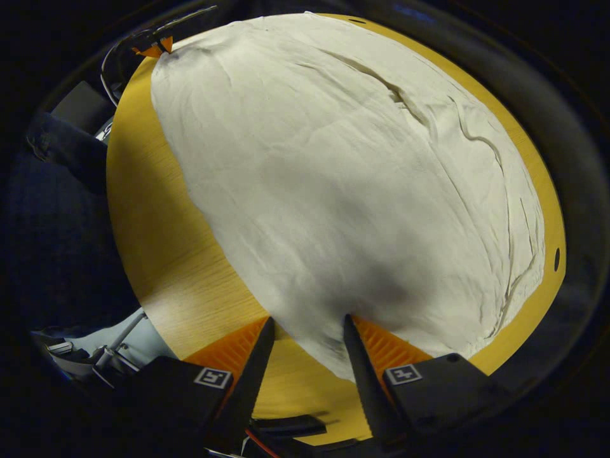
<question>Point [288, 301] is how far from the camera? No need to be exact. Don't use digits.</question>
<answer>Thirteen centimetres.</answer>
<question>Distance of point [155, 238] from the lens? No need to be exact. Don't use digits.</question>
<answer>Thirteen centimetres.</answer>
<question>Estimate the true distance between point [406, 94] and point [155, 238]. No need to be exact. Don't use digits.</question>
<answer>Twenty-eight centimetres.</answer>
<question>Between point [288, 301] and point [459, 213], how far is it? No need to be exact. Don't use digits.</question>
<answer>Sixteen centimetres.</answer>
